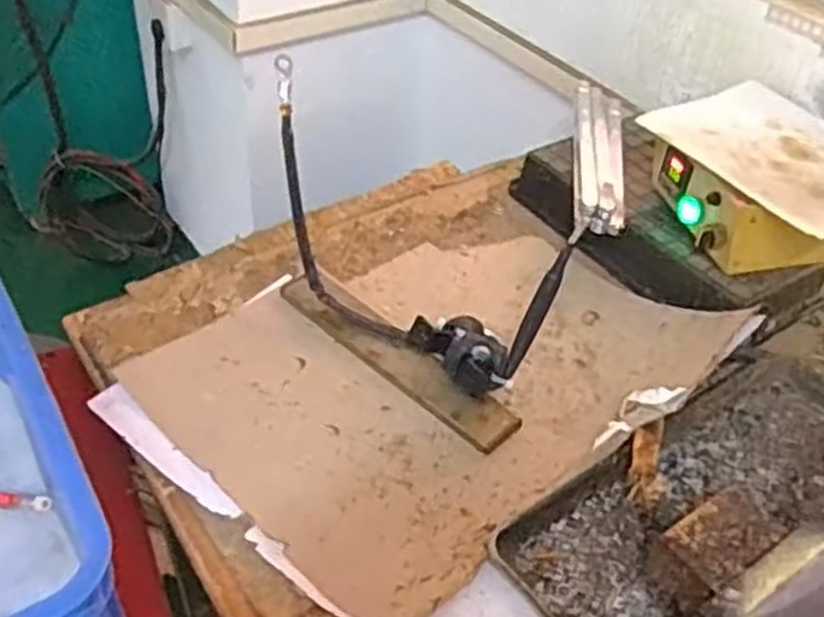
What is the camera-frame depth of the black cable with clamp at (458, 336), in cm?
80.8
